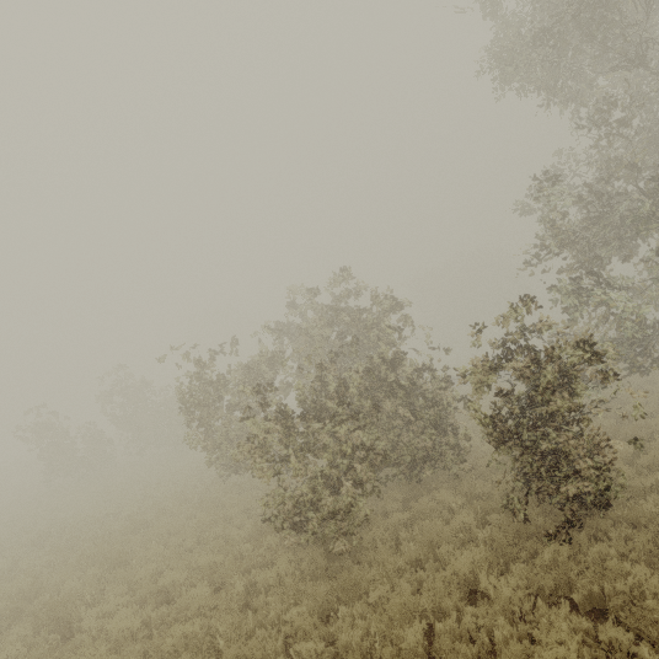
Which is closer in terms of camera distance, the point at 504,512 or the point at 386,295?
the point at 504,512

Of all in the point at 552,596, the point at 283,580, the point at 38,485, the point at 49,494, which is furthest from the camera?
the point at 38,485

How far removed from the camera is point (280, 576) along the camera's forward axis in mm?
7758

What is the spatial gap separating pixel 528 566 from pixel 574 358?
3796mm

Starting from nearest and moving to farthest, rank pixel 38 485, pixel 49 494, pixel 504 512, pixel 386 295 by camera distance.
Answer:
pixel 504 512
pixel 386 295
pixel 49 494
pixel 38 485

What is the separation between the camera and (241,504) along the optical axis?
1301 cm

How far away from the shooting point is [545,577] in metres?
5.62

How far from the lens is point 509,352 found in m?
7.05

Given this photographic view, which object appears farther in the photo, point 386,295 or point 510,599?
point 386,295

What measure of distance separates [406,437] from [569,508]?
4.44 metres

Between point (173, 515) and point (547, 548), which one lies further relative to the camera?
point (173, 515)

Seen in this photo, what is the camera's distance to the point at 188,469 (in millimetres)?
22109

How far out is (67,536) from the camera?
14.2 meters

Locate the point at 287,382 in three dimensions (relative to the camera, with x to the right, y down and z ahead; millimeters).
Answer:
(-1599, 2115, 15440)

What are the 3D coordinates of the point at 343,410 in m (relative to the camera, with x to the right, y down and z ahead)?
(0.34, 1.76, 8.45)

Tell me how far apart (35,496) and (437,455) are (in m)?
26.1

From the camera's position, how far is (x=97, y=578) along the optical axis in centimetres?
1035

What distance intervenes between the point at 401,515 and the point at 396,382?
3141 millimetres

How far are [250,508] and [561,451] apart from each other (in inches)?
381

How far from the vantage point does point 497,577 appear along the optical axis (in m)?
6.21

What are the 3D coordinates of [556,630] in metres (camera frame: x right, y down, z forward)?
(2.76, 3.65, 4.48)

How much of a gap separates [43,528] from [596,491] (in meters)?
19.9

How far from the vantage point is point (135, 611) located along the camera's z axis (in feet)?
28.4
